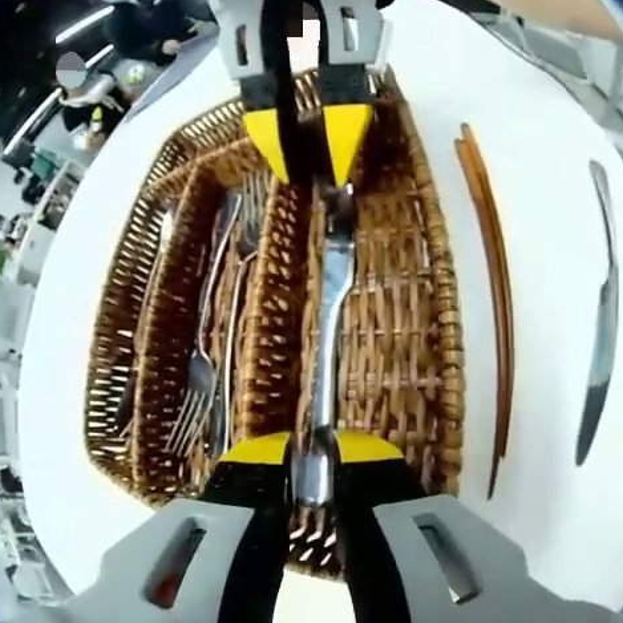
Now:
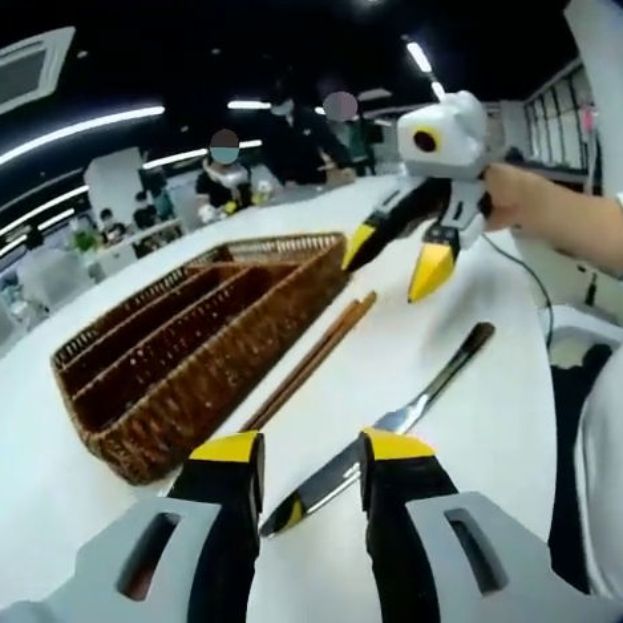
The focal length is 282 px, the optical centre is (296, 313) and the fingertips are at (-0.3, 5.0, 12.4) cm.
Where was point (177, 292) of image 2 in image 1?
[178, 236]
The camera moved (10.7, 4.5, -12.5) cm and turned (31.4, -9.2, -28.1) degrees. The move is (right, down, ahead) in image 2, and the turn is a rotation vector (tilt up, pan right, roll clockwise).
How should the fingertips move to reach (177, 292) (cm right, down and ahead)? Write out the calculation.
In image 1: (178, 236)
Lens distortion: too large to triangulate
Depth ≈ 32.9 cm
Right of the camera ≈ -14.9 cm
Down from the camera ≈ -2.6 cm
Offset = (right, down, depth) − fingertips = (-14.9, -2.6, 32.9) − (-0.3, 5.0, 12.4) = (-14.6, -7.6, 20.5) cm
Between the fingers? no
